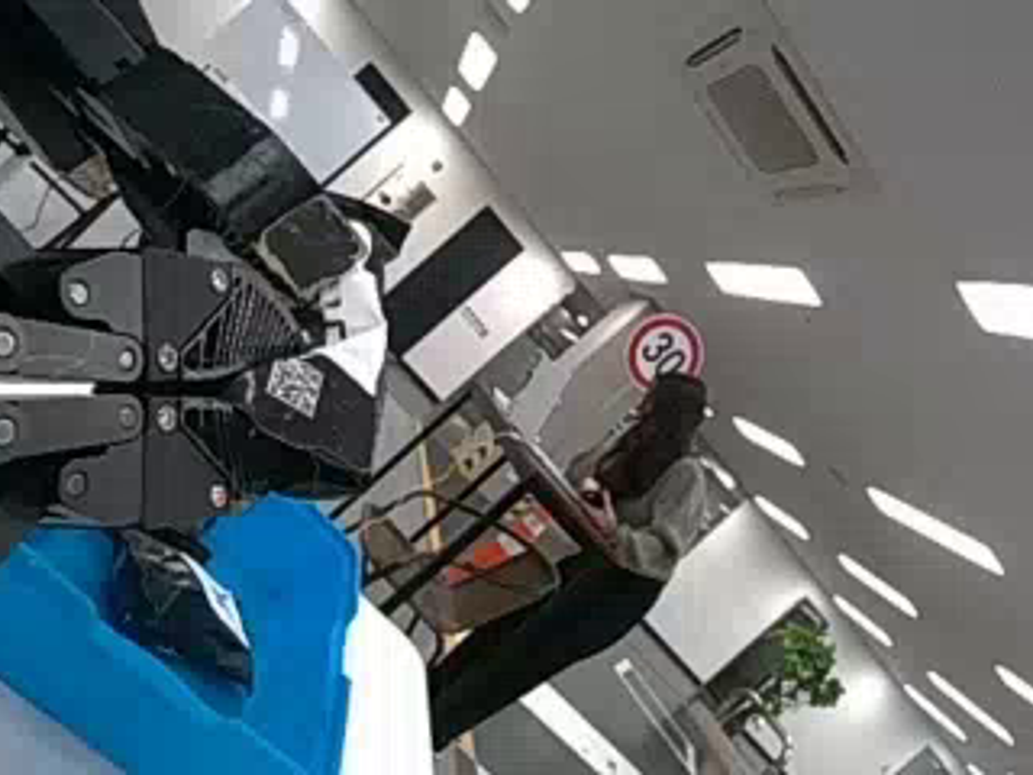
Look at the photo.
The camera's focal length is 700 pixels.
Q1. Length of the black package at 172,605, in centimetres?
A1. A ruler laid along the black package at 172,605 would read about 9.1 cm.

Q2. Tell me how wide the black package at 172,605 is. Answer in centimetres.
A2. From the image, the width of the black package at 172,605 is estimated at 6.0 cm.

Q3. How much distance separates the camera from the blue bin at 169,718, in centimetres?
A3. The blue bin at 169,718 sits 35.4 cm from the camera.

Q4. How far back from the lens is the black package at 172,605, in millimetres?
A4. Along the camera's viewing axis, the black package at 172,605 is 441 mm out.

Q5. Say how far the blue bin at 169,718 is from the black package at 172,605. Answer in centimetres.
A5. The blue bin at 169,718 and the black package at 172,605 are 10.1 cm apart.

